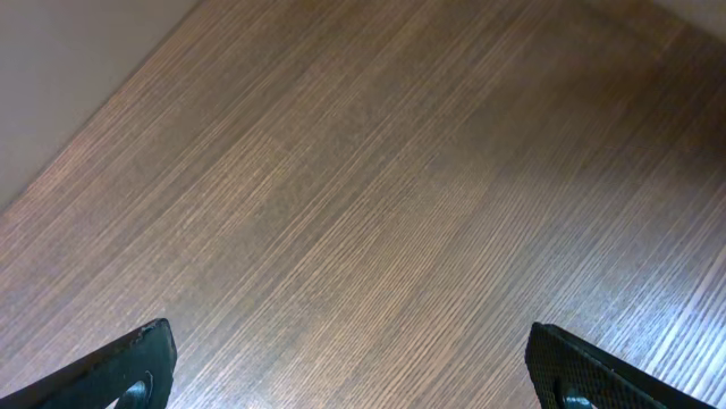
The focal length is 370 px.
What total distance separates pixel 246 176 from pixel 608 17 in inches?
14.49

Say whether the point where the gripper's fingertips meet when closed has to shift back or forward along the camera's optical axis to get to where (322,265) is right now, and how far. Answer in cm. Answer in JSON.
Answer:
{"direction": "forward", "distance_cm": 21.5}

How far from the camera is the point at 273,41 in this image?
360 millimetres

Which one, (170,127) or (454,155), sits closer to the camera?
(454,155)

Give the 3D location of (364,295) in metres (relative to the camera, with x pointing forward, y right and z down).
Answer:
(0.302, 0.004, 0.076)

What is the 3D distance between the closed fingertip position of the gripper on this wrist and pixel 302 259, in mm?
223

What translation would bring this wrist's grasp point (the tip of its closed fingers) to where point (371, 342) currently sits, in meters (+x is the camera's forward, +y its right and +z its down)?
(0.199, 0.010, 0.076)

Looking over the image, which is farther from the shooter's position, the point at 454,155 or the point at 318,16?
the point at 318,16

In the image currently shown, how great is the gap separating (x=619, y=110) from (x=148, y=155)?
430 millimetres

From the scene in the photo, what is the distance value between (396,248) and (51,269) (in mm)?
306

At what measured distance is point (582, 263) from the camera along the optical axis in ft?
0.97

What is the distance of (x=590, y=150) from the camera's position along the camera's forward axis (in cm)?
31.6

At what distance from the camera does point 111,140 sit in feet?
1.14

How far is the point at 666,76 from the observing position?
1.070ft

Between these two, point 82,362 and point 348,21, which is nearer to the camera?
point 82,362

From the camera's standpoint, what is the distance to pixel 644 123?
1.045 ft

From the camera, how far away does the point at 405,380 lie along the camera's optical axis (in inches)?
11.27

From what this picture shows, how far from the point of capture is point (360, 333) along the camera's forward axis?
0.30 metres

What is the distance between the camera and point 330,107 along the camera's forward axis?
341mm

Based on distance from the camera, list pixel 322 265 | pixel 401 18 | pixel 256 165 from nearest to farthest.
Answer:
pixel 322 265, pixel 256 165, pixel 401 18

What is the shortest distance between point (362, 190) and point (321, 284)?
87 millimetres

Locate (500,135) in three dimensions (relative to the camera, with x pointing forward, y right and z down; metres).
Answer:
(0.324, 0.125, -0.059)

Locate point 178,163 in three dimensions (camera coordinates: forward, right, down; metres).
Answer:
(0.338, -0.167, -0.037)

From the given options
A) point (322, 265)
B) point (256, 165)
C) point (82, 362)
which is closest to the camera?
point (82, 362)

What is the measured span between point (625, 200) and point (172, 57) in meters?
0.44

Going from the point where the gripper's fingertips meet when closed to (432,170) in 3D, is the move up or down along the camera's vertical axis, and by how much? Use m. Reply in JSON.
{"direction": "up", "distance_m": 0.063}

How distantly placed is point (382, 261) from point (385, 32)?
219mm
